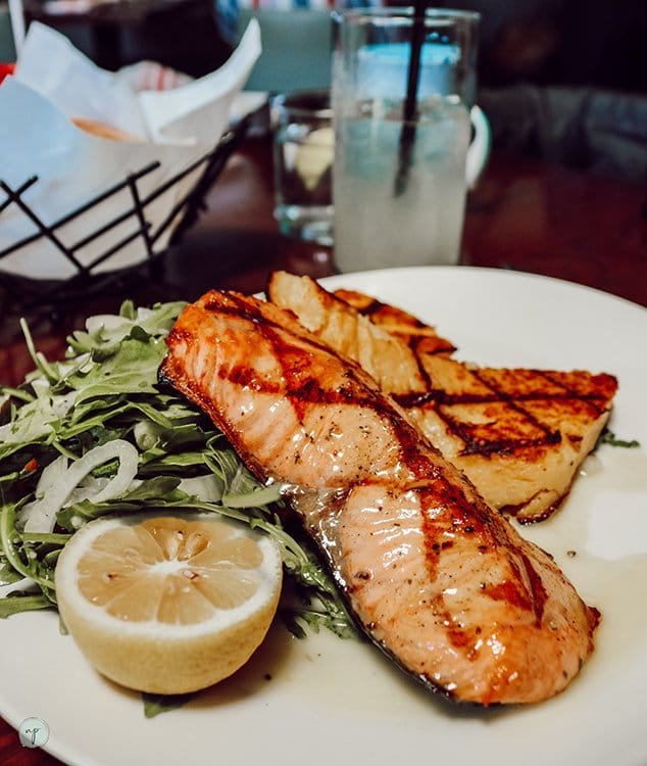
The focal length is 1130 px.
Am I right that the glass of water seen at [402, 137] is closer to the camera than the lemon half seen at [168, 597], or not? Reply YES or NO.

NO.

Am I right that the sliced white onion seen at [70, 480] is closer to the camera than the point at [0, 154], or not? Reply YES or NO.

YES.

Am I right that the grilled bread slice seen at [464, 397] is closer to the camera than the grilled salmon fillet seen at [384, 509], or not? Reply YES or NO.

NO.

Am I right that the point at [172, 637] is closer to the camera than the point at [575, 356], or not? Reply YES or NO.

YES.

